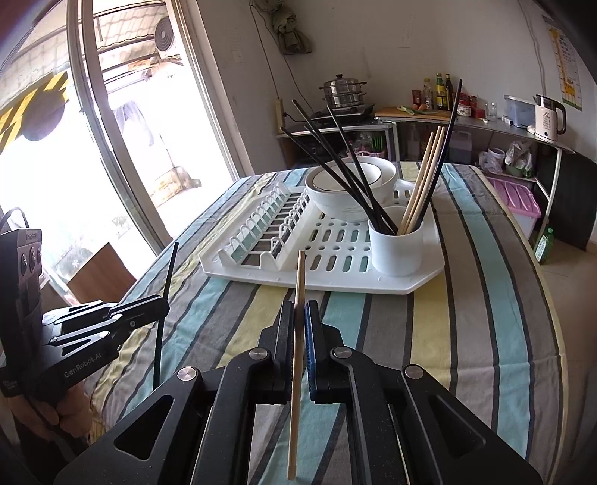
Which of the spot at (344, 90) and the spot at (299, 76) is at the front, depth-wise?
The spot at (344, 90)
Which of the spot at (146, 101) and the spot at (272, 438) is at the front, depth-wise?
The spot at (272, 438)
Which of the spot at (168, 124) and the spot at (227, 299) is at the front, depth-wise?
The spot at (227, 299)
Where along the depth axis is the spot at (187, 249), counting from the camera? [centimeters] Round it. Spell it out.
Forty-seven centimetres
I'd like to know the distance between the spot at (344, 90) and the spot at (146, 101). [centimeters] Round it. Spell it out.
Two hundred forty-nine centimetres
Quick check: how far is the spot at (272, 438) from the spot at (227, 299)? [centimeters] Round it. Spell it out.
Twenty-one centimetres
